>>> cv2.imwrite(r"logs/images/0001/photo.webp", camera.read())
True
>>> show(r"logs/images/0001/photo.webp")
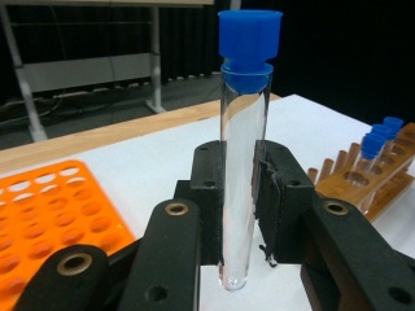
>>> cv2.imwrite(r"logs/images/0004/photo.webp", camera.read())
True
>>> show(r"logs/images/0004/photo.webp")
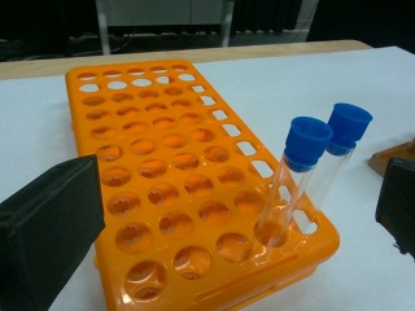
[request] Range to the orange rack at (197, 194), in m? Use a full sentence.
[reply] The distance between the lens and the orange rack at (197, 194) is 0.17 m.
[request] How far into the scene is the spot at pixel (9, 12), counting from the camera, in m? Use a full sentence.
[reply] The distance between the lens and the spot at pixel (9, 12) is 1.51 m.
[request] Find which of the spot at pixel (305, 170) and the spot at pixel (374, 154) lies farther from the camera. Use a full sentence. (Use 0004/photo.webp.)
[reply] Comparing how far the spot at pixel (305, 170) and the spot at pixel (374, 154) are from the camera, the farther is the spot at pixel (374, 154).
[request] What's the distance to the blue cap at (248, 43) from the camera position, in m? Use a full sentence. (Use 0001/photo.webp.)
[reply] The distance between the lens and the blue cap at (248, 43) is 0.06 m.
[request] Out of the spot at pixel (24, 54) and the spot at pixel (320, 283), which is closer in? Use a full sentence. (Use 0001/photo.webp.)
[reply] Comparing the spot at pixel (24, 54) with the spot at pixel (320, 283), the nearer to the camera is the spot at pixel (320, 283).
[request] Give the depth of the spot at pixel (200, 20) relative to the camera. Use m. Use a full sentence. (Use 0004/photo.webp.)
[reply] The estimated depth of the spot at pixel (200, 20) from the camera is 1.76 m.
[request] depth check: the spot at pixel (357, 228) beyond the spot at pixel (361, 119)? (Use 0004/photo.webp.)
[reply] yes
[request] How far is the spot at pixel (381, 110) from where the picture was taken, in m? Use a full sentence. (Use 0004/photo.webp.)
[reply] The camera sees the spot at pixel (381, 110) at a depth of 0.37 m.
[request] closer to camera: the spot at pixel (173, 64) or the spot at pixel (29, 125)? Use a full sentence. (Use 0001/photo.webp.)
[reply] Checking the spot at pixel (173, 64) against the spot at pixel (29, 125), the one with less depth is the spot at pixel (29, 125).
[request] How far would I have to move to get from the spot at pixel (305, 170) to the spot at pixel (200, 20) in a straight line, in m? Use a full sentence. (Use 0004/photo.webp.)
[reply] The straight-line distance between the spot at pixel (305, 170) and the spot at pixel (200, 20) is 1.85 m.
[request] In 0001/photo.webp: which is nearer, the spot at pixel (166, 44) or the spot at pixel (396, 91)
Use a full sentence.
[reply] When the spot at pixel (166, 44) and the spot at pixel (396, 91) are compared by distance to the camera, the closer is the spot at pixel (396, 91).
